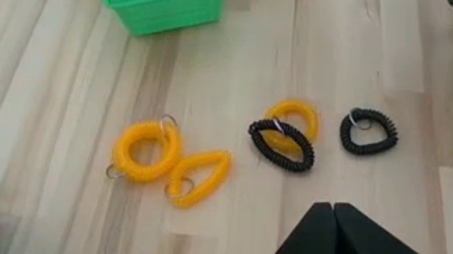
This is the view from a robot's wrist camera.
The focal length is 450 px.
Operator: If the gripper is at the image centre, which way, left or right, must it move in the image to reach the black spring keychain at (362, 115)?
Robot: right
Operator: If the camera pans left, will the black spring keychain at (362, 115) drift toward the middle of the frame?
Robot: no
